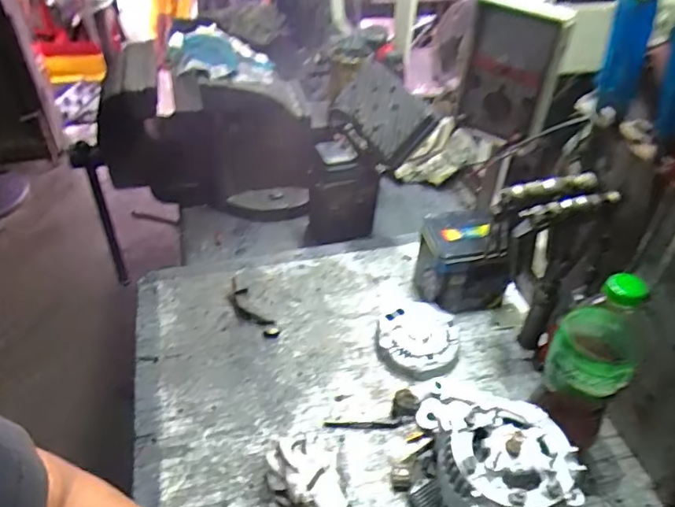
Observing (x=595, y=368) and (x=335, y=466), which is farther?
(x=335, y=466)

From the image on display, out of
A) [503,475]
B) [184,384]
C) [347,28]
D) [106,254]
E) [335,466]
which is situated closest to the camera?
[503,475]

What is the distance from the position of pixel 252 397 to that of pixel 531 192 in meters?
0.425

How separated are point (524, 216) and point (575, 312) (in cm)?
11.5

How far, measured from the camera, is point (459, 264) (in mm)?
760

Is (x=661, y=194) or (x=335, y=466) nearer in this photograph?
(x=661, y=194)

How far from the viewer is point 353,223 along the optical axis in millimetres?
971

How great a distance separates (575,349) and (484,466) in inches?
6.07

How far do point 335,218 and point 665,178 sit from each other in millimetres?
553

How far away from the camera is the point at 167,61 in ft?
2.819

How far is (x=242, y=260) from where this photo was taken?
900mm

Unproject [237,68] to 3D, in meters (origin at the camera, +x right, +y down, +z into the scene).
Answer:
(-0.159, -0.295, 0.866)

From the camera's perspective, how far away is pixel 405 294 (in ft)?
2.802

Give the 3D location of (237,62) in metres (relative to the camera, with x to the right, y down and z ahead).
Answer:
(-0.166, -0.316, 0.900)

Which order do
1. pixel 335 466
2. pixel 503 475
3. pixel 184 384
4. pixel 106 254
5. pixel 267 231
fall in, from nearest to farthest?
pixel 503 475 < pixel 335 466 < pixel 184 384 < pixel 267 231 < pixel 106 254

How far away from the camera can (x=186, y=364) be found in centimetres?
73.5

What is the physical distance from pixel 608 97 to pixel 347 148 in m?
0.415

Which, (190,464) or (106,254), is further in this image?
(106,254)

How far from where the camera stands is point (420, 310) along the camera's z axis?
77.6 centimetres

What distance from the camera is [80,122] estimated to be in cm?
259.4

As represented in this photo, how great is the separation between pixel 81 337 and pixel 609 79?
1.987 meters

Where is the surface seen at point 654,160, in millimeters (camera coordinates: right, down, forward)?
(295, -86, 506)

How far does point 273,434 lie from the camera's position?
666mm
